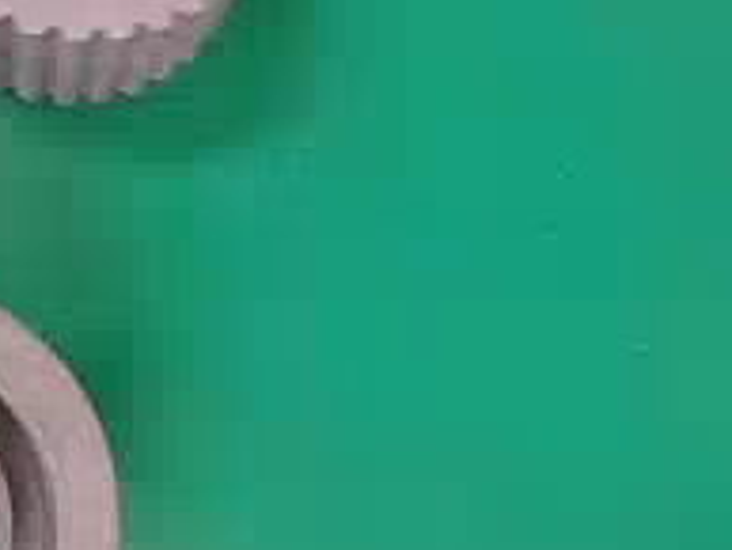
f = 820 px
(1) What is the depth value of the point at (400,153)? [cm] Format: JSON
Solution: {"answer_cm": 28.4}
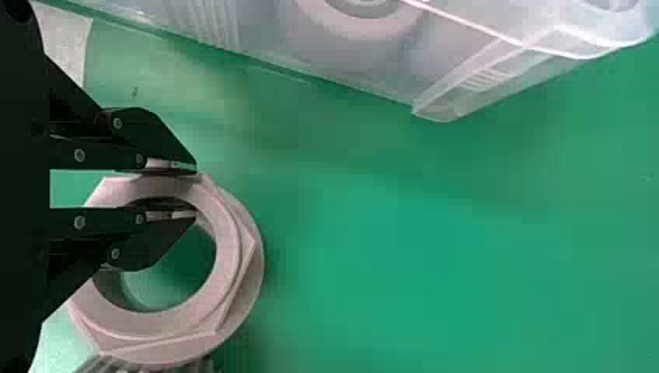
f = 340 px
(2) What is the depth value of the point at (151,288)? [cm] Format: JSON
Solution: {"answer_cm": 21.7}
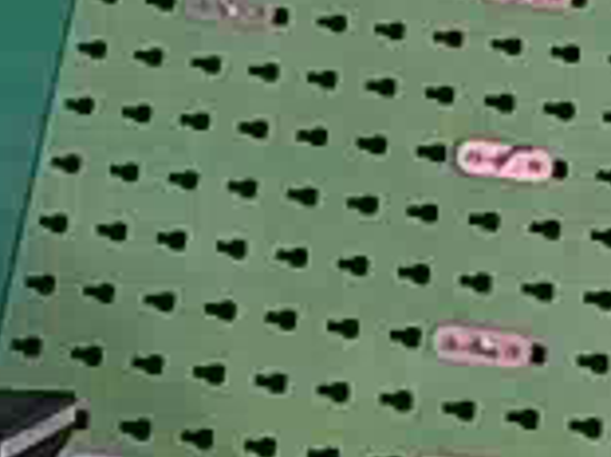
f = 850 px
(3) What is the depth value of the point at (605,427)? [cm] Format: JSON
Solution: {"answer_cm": 65.2}
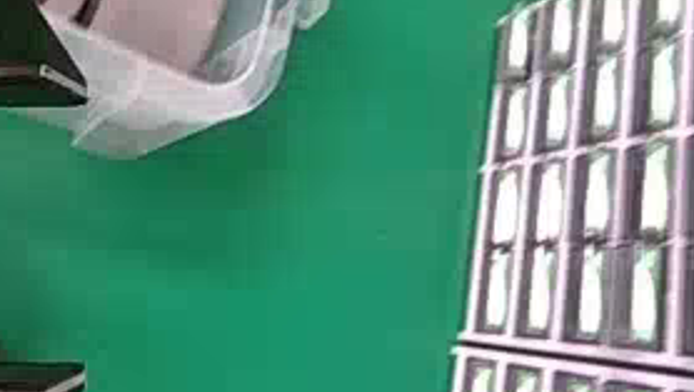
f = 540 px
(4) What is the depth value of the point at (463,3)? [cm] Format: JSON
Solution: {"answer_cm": 54.8}
